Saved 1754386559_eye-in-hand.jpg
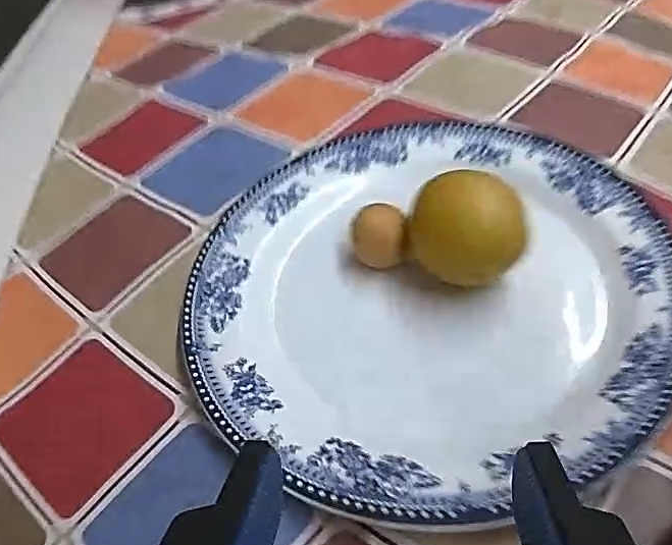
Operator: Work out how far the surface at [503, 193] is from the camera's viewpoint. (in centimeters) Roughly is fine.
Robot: Estimated at 24cm.
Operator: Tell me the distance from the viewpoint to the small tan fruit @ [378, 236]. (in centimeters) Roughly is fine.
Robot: That's 27cm.
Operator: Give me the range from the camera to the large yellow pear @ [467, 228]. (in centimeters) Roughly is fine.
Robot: Roughly 24cm from the viewpoint.
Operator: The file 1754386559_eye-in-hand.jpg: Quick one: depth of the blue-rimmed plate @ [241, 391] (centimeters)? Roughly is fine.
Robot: Estimated at 23cm.
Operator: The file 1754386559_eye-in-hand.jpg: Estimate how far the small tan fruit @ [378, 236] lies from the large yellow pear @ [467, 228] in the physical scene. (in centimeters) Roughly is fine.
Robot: That's roughly 4cm.
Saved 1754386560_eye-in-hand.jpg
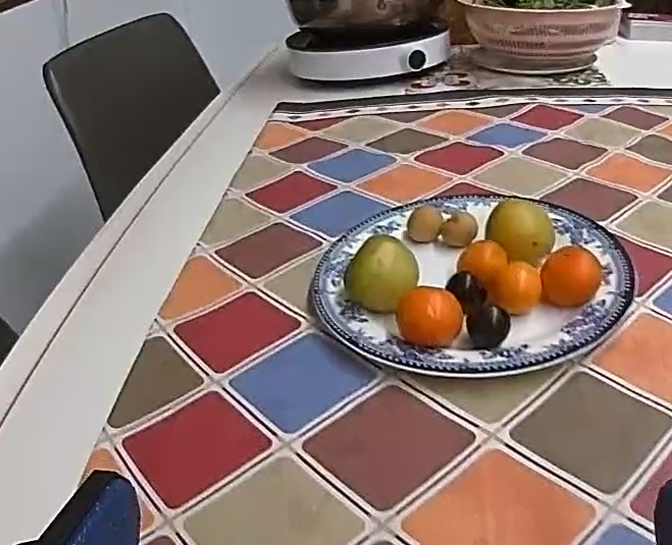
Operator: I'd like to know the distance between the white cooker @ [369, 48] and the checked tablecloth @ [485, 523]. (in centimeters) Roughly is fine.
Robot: Around 70cm.
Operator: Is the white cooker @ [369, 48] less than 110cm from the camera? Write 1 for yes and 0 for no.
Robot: 1
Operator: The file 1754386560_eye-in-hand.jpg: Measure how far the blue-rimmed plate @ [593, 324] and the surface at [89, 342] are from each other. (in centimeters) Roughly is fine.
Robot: Looks like 35cm.
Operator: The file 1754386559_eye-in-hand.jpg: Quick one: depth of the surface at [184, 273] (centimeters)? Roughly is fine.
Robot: Around 30cm.
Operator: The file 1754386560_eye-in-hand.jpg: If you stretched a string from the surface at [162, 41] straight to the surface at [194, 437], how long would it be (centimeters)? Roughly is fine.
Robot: Somewhere around 88cm.
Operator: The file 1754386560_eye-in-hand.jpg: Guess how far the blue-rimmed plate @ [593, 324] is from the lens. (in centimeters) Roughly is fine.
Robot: That's 35cm.
